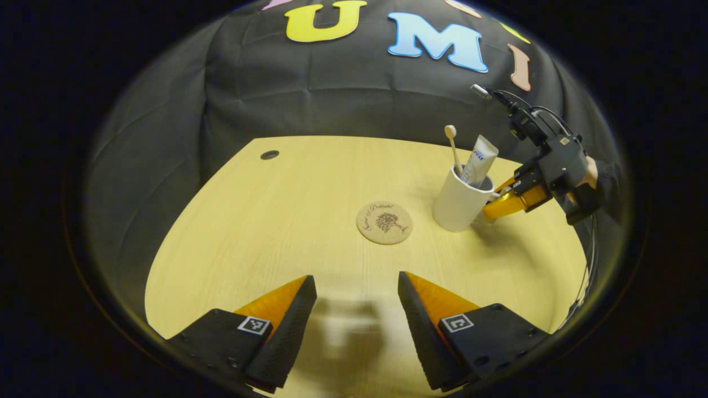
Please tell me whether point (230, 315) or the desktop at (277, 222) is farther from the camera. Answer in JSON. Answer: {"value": "desktop at (277, 222)"}
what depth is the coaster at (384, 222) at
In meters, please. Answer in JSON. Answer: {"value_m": 0.300}
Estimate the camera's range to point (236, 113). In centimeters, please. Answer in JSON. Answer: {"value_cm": 53.1}
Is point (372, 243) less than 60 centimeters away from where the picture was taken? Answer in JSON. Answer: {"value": true}
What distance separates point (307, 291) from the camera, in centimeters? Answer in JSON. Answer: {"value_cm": 11.9}
